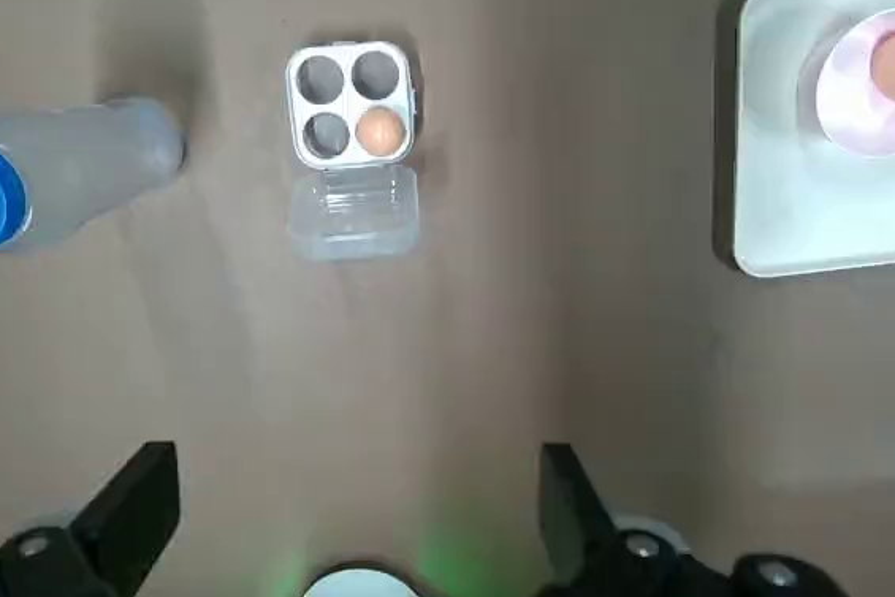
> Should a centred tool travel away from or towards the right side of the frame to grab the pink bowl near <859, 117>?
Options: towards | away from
towards
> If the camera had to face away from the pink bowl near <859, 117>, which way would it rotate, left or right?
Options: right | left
left
